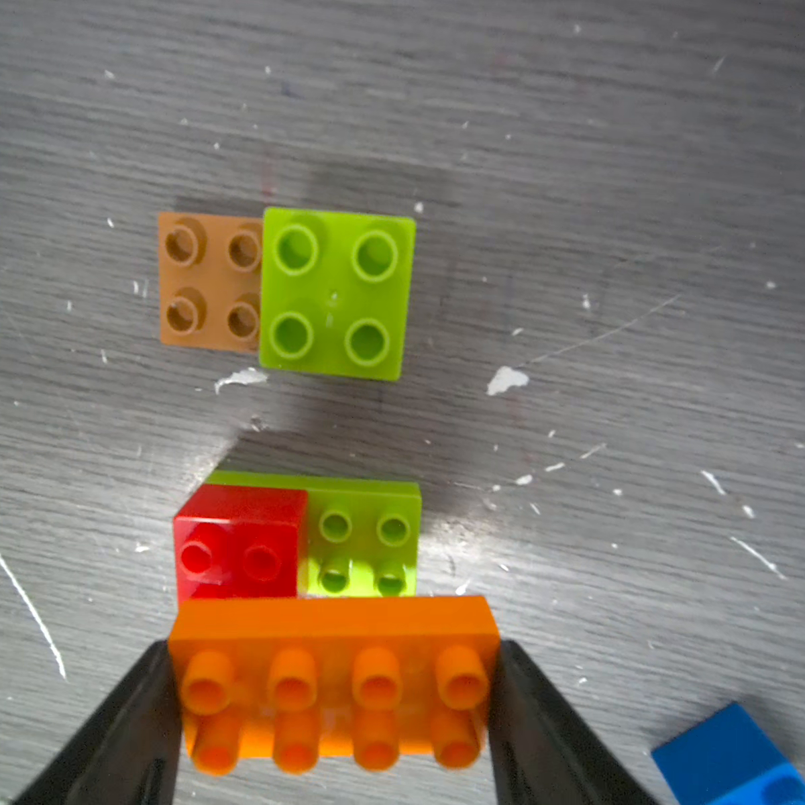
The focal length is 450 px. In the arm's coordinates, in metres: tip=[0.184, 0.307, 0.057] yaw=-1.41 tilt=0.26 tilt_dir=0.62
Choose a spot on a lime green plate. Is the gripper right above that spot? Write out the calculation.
Lime green plate: at (364, 538)
Going straight down, the gripper lands at: (352, 661)
Offset right in the picture ≈ -0.001 m
Offset up in the picture ≈ 0.009 m
Picture right, in the arm's axes = (cos(yaw), sin(yaw)) = (cos(-1.41), sin(-1.41)) = (0.160, -0.987)
Picture up, in the arm's axes = (-sin(yaw), cos(yaw)) = (0.987, 0.160)
Move = offset right × picture right + offset up × picture up = -0.001 × (0.160, -0.987) + 0.009 × (0.987, 0.160) = (0.009, 0.002) m
Target = tip + move = (0.184, 0.307) + (0.009, 0.002) = (0.193, 0.309) m
Distance to move = √(0.009² + 0.002²) = 0.009 m
Lined up (within 0.02 m)? 0.009 < 0.02, so yes
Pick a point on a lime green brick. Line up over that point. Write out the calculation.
Lime green brick: at (334, 293)
Going straight down, the gripper lands at: (352, 661)
Offset right in the picture ≈ -0.006 m
Offset up in the picture ≈ 0.070 m
Picture right, in the arm's axes = (cos(yaw), sin(yaw)) = (cos(-1.41), sin(-1.41)) = (0.160, -0.987)
Picture up, in the arm's axes = (-sin(yaw), cos(yaw)) = (0.987, 0.160)
Move = offset right × picture right + offset up × picture up = -0.006 × (0.160, -0.987) + 0.070 × (0.987, 0.160) = (0.068, 0.017) m
Target = tip + move = (0.184, 0.307) + (0.068, 0.017) = (0.252, 0.324) m
Distance to move = √(0.068² + 0.017²) = 0.070 m
Lined up already (within 0.02 m)? 0.070 ≥ 0.02, so no
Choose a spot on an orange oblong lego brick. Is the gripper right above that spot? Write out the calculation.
Orange oblong lego brick: at (331, 685)
Going straight down, the gripper lands at: (352, 661)
Offset right in the picture ≈ -0.004 m
Offset up in the picture ≈ 0.002 m
Picture right, in the arm's axes = (cos(yaw), sin(yaw)) = (cos(-1.41), sin(-1.41)) = (0.160, -0.987)
Picture up, in the arm's axes = (-sin(yaw), cos(yaw)) = (0.987, 0.160)
Move = offset right × picture right + offset up × picture up = -0.004 × (0.160, -0.987) + 0.002 × (0.987, 0.160) = (0.001, 0.004) m
Target = tip + move = (0.184, 0.307) + (0.001, 0.004) = (0.185, 0.311) m
Distance to move = √(0.001² + 0.004²) = 0.004 m
Lined up (within 0.02 m)? 0.004 < 0.02, so yes
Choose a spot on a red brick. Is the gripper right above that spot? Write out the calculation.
Red brick: at (237, 541)
Going straight down, the gripper lands at: (352, 661)
Offset right in the picture ≈ -0.031 m
Offset up in the picture ≈ 0.015 m
Picture right, in the arm's axes = (cos(yaw), sin(yaw)) = (cos(-1.41), sin(-1.41)) = (0.160, -0.987)
Picture up, in the arm's axes = (-sin(yaw), cos(yaw)) = (0.987, 0.160)
Move = offset right × picture right + offset up × picture up = -0.031 × (0.160, -0.987) + 0.015 × (0.987, 0.160) = (0.010, 0.033) m
Target = tip + move = (0.184, 0.307) + (0.010, 0.033) = (0.194, 0.340) m
Distance to move = √(0.010² + 0.033²) = 0.034 m
Lined up (within 0.02 m)? 0.034 ≥ 0.02, so no
